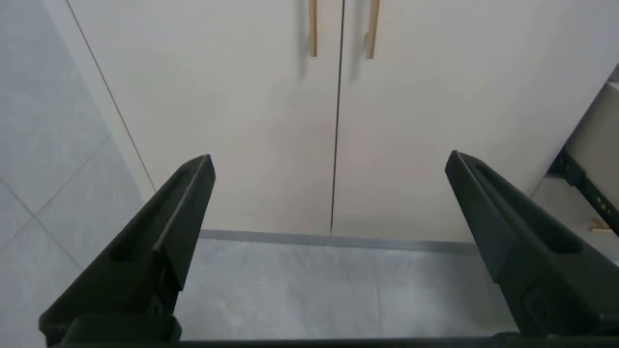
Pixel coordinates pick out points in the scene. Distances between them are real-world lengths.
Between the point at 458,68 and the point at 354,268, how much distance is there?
544mm

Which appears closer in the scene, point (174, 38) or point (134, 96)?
point (174, 38)

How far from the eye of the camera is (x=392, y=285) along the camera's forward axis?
0.79 m

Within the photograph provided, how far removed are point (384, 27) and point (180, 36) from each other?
0.31 metres

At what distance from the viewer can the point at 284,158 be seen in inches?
24.43

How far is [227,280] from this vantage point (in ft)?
2.63

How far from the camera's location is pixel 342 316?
74.0 cm

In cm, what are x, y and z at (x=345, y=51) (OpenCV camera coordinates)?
(5.9, -19.4, 47.1)

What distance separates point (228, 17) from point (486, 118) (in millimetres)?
447

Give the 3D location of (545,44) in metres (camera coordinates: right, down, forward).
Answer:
(0.343, -0.193, 0.438)

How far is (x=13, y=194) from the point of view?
0.43 m

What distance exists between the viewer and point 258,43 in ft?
1.55

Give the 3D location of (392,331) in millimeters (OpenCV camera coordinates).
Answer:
(198, 353, 715)

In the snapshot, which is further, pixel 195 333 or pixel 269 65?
pixel 195 333

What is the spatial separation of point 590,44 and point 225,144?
60.2 centimetres

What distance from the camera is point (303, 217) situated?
73.7 centimetres

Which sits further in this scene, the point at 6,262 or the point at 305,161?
the point at 305,161

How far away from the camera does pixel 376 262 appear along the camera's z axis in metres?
0.83

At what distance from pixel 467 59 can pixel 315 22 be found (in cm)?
23.5

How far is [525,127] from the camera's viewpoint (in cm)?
52.8

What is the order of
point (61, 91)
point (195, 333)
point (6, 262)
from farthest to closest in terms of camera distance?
point (195, 333)
point (61, 91)
point (6, 262)

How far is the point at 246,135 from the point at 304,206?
8.50 inches

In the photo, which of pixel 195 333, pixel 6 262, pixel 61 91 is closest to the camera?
pixel 6 262
